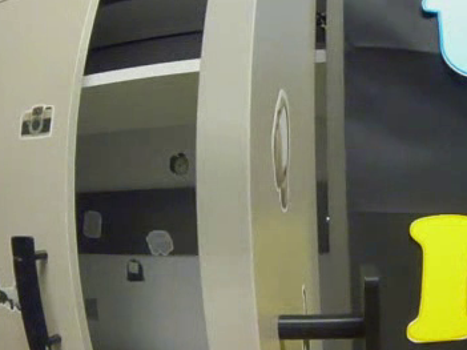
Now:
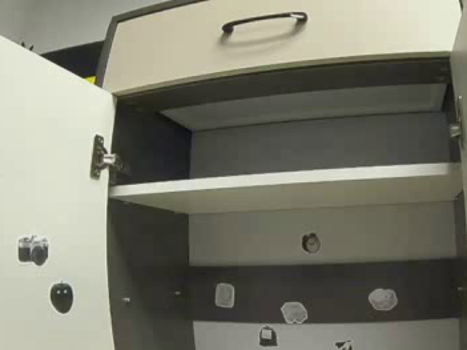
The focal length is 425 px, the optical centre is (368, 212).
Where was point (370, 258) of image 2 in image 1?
hidden
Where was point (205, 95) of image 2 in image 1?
hidden
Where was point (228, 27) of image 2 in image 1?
out of view
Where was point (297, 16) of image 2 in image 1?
out of view
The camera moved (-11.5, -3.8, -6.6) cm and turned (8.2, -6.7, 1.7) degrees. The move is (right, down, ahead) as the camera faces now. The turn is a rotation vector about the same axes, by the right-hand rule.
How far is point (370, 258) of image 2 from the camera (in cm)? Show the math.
Same point in image 1: hidden, so can't triangulate
Depth ≈ 66.9 cm
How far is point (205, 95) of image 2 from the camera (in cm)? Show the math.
Same point in image 1: hidden, so can't triangulate
Depth ≈ 47.4 cm
